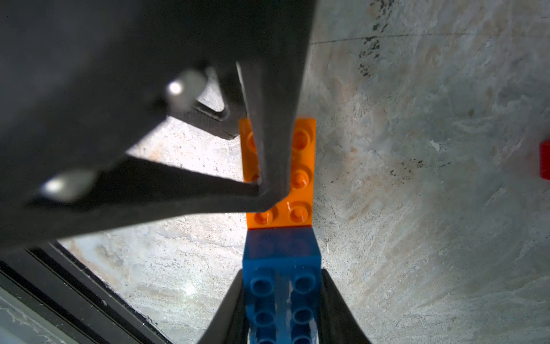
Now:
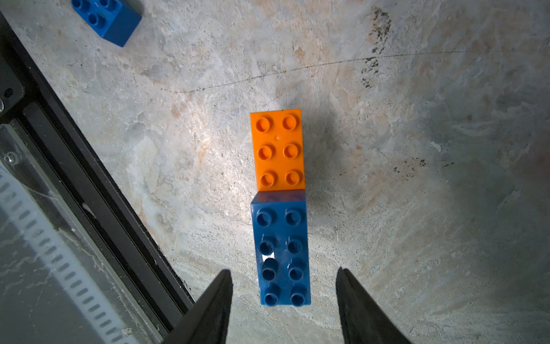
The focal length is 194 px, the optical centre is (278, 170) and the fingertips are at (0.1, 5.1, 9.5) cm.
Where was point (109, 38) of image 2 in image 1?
out of view
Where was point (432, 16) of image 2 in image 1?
out of view
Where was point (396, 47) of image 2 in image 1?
[402, 25]
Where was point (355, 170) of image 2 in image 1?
[348, 176]
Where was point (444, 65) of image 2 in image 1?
[452, 50]
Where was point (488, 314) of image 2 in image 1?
[465, 299]
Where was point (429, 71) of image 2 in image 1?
[436, 57]
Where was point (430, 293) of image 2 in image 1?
[416, 290]
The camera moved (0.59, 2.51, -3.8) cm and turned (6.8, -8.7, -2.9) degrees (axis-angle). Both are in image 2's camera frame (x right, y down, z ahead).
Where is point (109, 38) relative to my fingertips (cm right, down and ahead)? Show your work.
Match in image 1: out of view, so can't triangulate
Estimated depth ≈ 16.1 cm
Right of the camera ≈ -14.1 cm
Down from the camera ≈ -10.3 cm
Offset = (right, down, depth) - fingertips = (-14.1, -10.3, 16.1) - (0.1, 5.1, 9.5) = (-14.2, -15.4, 6.6) cm
Would the fingertips close on that exact spot? no
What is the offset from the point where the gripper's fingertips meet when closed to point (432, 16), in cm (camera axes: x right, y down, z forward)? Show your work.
Match in image 1: out of view, so can't triangulate
Estimated depth ≈ 15.4 cm
Right of the camera ≈ 12.3 cm
Down from the camera ≈ -11.4 cm
Offset = (right, down, depth) - fingertips = (12.3, -11.4, 15.4) - (0.1, 5.1, 9.5) = (12.2, -16.5, 5.9) cm
Would the fingertips close on that exact spot? no
